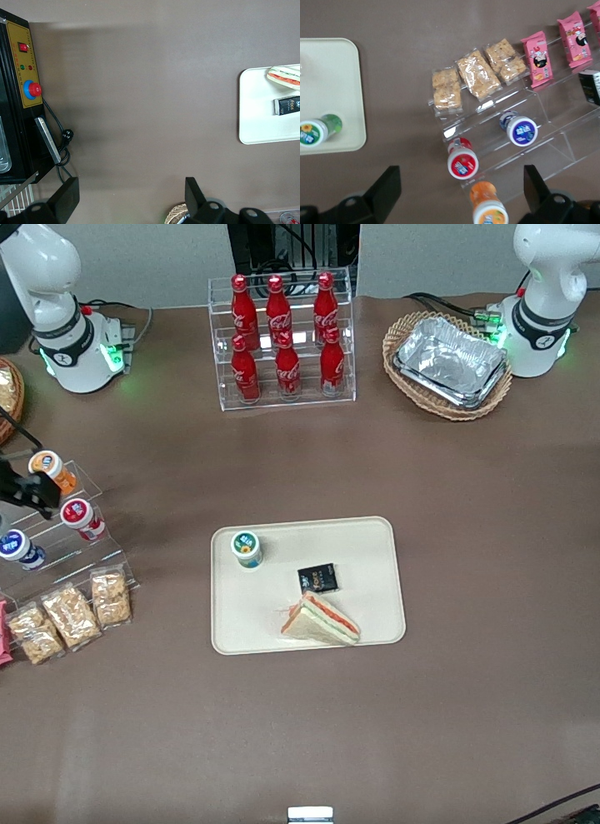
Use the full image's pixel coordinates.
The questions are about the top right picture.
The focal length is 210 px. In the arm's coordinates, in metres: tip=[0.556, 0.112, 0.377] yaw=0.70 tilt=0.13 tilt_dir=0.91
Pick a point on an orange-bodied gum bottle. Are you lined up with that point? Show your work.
Orange-bodied gum bottle: pixel (488, 207)
Going straight down, the gripper lands at: (455, 104)
Gap right in the picture ≈ 0.044 m
Gap up in the picture ≈ -0.142 m
Picture right, in the arm's axes = (cos(yaw), sin(yaw)) = (cos(0.70), sin(0.70)) = (0.765, 0.644)
Picture up, in the arm's axes = (-sin(yaw), cos(yaw)) = (-0.644, 0.765)
Move = gap right · picture right + gap up · picture up = 0.044 · (0.765, 0.644) + (-0.142) · (-0.644, 0.765) = (0.125, -0.080) m
Goal = tip + move = (0.556, 0.112) + (0.125, -0.080) = (0.681, 0.032) m
Length of the move = √(0.125² + (-0.080)²) = 0.148 m
Lined up (within 0.02 m)? 0.148 ≥ 0.02, so no
